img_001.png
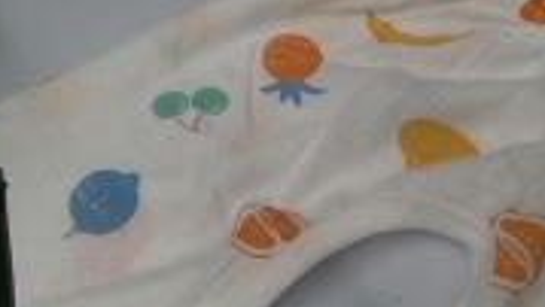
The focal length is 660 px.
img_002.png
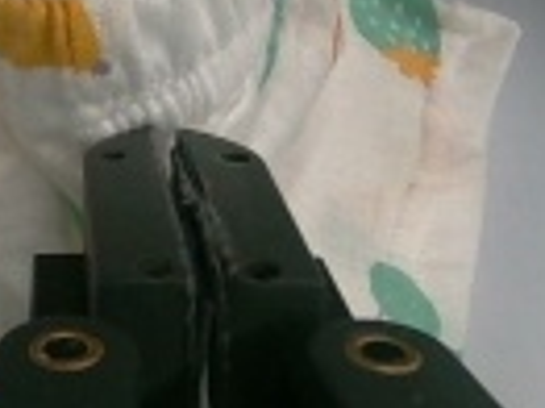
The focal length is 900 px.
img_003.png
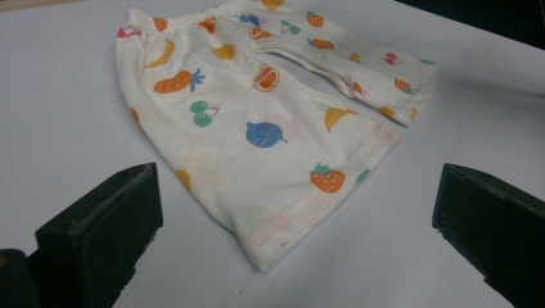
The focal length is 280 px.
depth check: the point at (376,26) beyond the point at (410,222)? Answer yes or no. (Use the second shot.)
Yes.
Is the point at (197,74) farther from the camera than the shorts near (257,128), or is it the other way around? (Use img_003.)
point at (197,74)
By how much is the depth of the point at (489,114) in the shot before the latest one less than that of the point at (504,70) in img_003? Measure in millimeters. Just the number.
159
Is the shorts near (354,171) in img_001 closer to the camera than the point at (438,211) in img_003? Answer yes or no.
No.
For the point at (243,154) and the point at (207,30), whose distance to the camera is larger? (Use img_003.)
point at (207,30)
